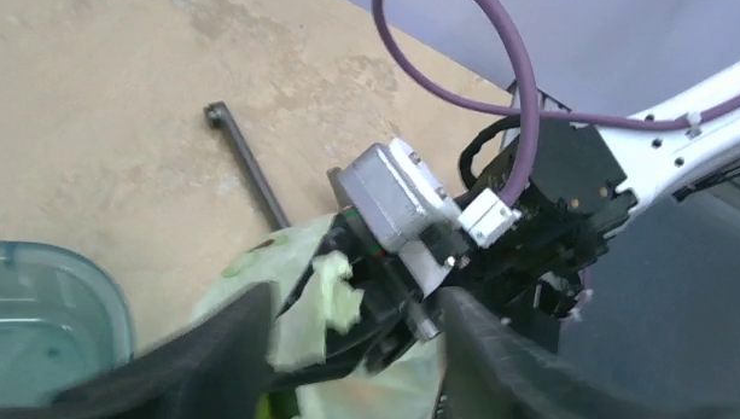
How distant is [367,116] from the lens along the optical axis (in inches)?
25.56

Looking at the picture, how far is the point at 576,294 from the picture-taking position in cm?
61.3

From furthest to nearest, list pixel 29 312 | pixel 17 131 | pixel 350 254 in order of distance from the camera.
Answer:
pixel 17 131 → pixel 29 312 → pixel 350 254

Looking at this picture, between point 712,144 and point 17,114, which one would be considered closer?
point 712,144

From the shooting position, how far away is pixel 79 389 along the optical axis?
75 millimetres

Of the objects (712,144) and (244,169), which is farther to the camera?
(244,169)

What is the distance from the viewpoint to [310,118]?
618mm

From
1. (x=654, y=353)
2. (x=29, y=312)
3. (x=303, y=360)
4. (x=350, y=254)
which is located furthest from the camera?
(x=654, y=353)

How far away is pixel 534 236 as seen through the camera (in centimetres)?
28.9

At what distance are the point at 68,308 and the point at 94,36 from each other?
0.310m

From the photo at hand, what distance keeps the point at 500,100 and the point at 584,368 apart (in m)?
0.382

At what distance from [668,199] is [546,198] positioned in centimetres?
62.2

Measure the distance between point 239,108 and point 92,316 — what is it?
278 millimetres

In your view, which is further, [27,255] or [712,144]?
[27,255]

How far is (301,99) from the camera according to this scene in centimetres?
62.6

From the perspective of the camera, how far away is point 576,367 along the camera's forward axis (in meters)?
0.579

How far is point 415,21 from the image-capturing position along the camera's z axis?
2.457 ft

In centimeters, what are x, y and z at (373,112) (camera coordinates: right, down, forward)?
(0.5, -12.1, 65.5)

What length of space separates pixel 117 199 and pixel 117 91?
0.128 m

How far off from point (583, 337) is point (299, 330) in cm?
44.8

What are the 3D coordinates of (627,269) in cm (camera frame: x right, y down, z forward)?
(34.0, 8.0, 67.2)

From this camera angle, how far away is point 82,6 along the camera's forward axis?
22.85 inches

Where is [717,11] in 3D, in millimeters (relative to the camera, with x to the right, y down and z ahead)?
(416, -237, 604)
